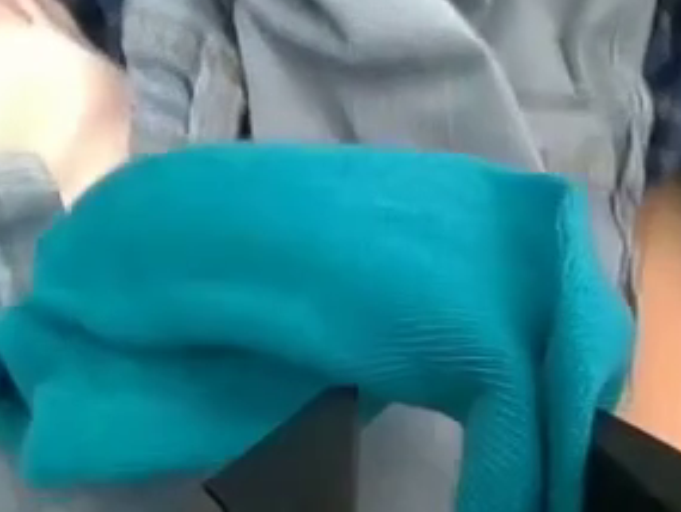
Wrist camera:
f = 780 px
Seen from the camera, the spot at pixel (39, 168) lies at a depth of 17.5 centimetres.
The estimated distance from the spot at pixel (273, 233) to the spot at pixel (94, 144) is 10.7 centimetres.
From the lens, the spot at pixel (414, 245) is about 11.1 centimetres away.
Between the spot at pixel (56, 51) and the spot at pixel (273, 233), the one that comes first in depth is the spot at pixel (273, 233).
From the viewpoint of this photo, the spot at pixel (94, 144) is 20.6 centimetres away.
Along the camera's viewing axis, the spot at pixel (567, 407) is 9.2 centimetres out.
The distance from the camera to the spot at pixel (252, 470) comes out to 7.7 centimetres.
